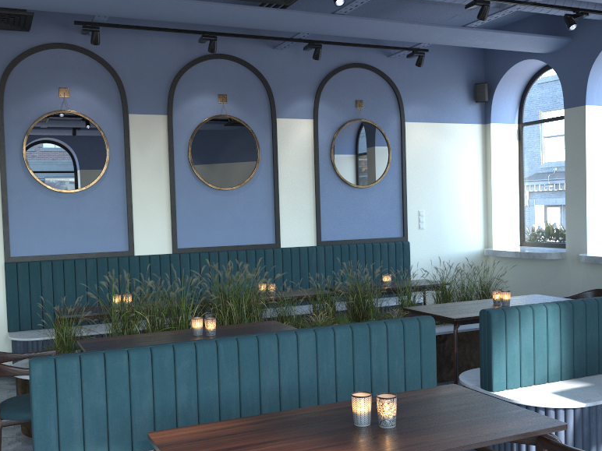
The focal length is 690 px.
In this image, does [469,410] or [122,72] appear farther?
[122,72]

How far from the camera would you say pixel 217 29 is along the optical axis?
25.8 feet

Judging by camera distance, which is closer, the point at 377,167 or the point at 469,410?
the point at 469,410

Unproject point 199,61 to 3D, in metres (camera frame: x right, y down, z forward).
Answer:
(-1.14, -1.83, 7.75)

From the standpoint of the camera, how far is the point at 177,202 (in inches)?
303

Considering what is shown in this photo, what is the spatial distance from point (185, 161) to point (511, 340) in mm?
4567

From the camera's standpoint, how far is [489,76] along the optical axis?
9.35 m

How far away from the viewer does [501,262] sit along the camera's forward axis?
30.3 ft

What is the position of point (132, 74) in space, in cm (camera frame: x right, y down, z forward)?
(-181, -163, 748)

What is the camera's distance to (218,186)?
787cm

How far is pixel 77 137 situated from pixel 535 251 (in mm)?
5430

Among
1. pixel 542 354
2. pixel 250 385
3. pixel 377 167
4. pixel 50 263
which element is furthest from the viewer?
pixel 377 167

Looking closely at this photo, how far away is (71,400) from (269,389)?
3.22 feet

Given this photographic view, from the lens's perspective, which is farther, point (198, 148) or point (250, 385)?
point (198, 148)

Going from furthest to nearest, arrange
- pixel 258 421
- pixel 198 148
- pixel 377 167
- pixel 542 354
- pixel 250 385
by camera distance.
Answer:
pixel 377 167 > pixel 198 148 > pixel 542 354 > pixel 250 385 > pixel 258 421

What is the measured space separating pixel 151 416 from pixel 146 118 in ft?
15.8

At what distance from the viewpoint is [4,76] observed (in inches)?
273

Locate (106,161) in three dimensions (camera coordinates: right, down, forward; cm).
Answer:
(-206, -68, 734)

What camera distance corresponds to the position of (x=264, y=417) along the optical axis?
2.78m

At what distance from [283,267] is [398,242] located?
161 cm

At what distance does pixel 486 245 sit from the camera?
373 inches

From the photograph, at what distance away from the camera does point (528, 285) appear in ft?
28.9

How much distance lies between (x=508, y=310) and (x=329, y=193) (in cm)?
443
